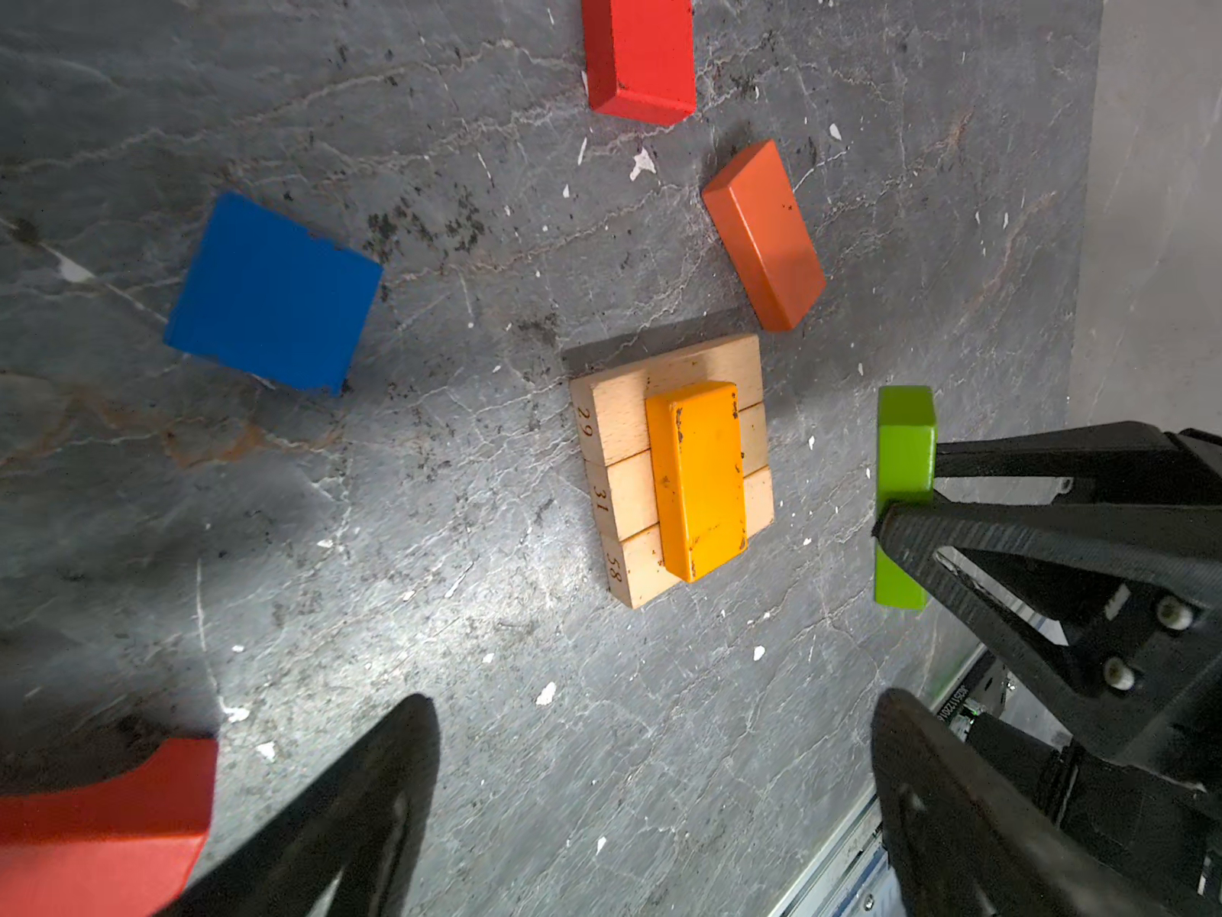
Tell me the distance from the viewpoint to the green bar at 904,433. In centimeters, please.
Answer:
14.1
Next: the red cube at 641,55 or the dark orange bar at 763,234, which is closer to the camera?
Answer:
red cube
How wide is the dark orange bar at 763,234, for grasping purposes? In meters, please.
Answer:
0.033
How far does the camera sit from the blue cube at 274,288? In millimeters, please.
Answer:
103
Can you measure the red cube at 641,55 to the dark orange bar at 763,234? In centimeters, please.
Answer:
6.8
